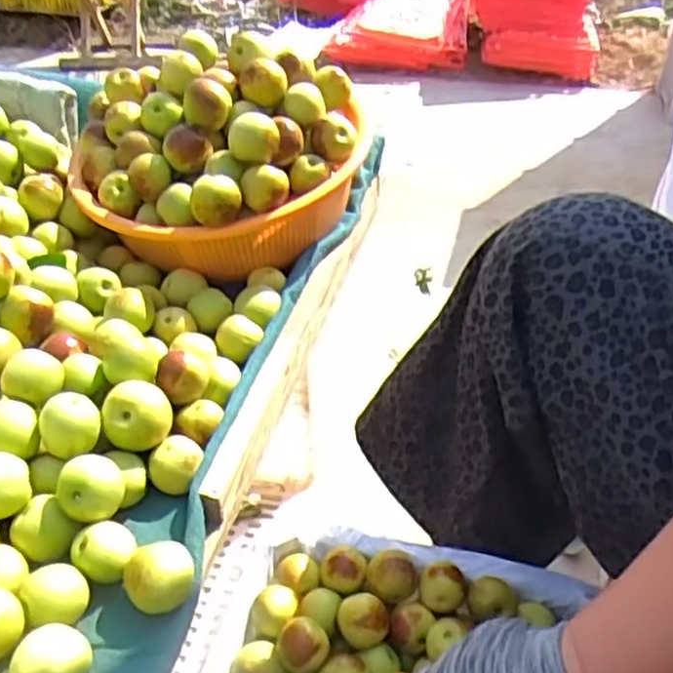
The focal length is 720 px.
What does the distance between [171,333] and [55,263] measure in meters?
0.103

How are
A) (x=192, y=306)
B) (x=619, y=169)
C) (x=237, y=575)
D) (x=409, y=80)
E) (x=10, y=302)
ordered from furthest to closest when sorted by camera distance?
(x=409, y=80)
(x=619, y=169)
(x=237, y=575)
(x=192, y=306)
(x=10, y=302)

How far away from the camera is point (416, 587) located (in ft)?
1.795

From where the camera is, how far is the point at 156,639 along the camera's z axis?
38.0 centimetres

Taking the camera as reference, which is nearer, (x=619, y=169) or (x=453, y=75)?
(x=619, y=169)

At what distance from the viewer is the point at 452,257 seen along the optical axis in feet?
4.519

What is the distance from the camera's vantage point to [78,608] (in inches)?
15.11

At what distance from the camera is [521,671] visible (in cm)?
38.0

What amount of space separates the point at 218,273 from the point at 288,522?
15.01 inches

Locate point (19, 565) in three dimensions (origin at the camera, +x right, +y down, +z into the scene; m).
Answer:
(-0.177, 0.127, 0.396)

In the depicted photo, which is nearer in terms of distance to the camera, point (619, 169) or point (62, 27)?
point (619, 169)

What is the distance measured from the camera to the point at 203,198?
1.768 ft

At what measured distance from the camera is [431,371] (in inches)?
23.93

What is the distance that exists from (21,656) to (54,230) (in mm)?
371

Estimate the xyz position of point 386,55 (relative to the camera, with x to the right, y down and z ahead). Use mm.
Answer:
(154, -866, 2247)

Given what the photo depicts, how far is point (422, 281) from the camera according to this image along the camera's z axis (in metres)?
1.313

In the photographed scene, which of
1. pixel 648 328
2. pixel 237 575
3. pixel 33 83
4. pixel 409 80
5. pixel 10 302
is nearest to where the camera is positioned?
pixel 648 328

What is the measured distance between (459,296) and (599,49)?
1965mm

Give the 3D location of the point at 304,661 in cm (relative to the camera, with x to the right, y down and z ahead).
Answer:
(-2.2, 22.5, 49.4)

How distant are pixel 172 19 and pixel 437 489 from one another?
247.7 cm

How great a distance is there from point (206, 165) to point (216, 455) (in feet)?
0.786

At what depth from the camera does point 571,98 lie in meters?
2.063

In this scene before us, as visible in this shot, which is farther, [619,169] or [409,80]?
[409,80]
